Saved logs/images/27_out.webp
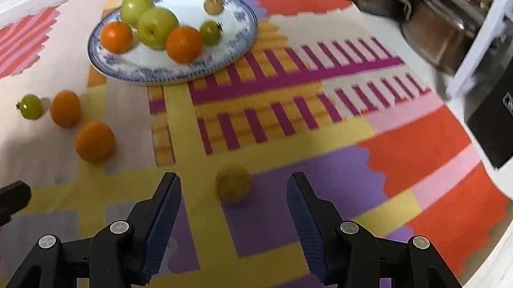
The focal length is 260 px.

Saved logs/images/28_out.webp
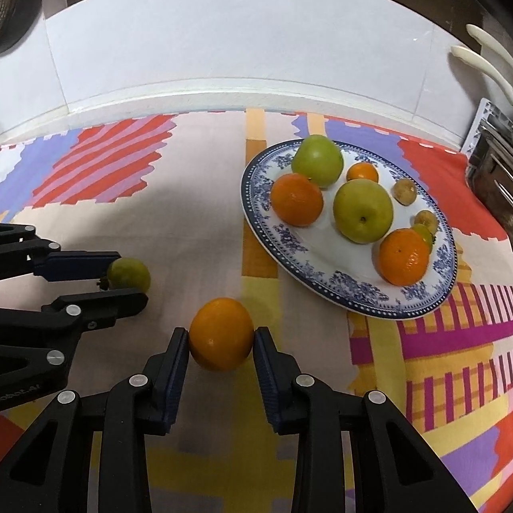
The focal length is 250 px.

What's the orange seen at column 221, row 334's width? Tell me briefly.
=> 3.1 centimetres
